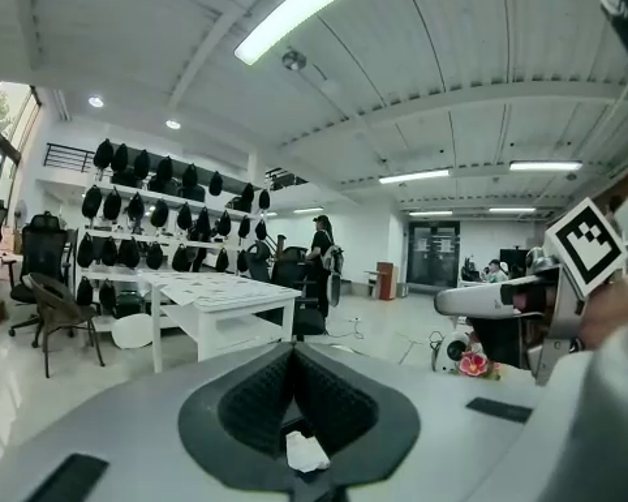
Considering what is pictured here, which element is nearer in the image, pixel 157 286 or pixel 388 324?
pixel 157 286

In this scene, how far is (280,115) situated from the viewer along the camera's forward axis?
2409 mm

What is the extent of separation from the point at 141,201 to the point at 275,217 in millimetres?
5025

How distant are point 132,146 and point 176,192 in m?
0.648

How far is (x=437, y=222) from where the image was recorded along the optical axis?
16.680 feet

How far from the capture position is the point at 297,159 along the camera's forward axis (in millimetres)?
3592

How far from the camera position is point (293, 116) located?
2.434m

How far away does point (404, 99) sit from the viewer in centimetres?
192.8

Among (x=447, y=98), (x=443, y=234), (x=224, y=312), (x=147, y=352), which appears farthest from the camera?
(x=443, y=234)

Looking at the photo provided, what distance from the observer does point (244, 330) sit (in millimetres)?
946

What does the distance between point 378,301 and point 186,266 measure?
412.6cm

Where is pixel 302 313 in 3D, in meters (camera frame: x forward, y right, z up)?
(1.738, -0.094, -0.566)

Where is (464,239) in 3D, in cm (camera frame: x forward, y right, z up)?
(480.3, 411.1, 29.9)

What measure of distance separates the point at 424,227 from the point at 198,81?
588.9 centimetres

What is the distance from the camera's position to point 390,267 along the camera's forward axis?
4844mm

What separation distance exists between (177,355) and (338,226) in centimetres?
468.1

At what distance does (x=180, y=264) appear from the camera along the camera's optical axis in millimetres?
1639

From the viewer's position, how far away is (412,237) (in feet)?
17.911

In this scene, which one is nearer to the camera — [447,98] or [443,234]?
[447,98]

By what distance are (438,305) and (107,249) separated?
209.7 cm

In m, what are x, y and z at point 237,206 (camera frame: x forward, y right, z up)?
(2.341, -0.957, 0.563)

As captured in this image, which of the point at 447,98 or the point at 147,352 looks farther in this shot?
the point at 447,98

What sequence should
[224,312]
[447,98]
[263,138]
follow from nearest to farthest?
[224,312] → [447,98] → [263,138]
